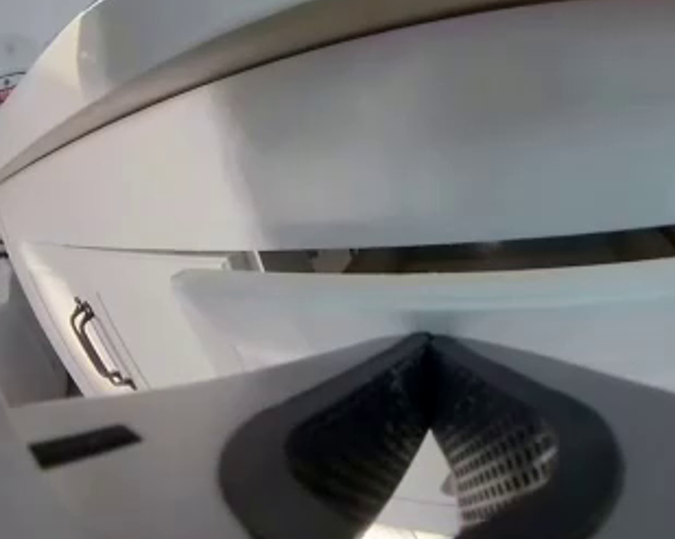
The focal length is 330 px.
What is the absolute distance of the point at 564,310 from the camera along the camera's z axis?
0.096 m

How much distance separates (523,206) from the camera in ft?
0.348

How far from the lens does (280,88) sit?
122 mm

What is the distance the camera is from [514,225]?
0.365 feet

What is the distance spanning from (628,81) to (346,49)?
0.333 ft

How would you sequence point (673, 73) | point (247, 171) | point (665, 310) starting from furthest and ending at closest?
point (247, 171) > point (665, 310) > point (673, 73)

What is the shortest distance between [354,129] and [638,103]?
0.105m

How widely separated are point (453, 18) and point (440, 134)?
0.135 feet

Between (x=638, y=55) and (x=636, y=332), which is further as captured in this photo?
(x=636, y=332)

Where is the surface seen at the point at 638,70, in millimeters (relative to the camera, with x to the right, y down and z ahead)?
(95, -61, 63)

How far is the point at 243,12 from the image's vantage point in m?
0.079

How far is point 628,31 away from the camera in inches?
2.29

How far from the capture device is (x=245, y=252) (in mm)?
200

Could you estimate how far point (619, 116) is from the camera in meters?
0.074

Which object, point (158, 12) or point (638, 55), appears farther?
point (158, 12)

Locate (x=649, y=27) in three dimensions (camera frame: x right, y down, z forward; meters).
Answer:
(0.095, -0.073, 0.054)

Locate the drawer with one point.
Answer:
(520, 286)

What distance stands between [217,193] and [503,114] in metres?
0.138
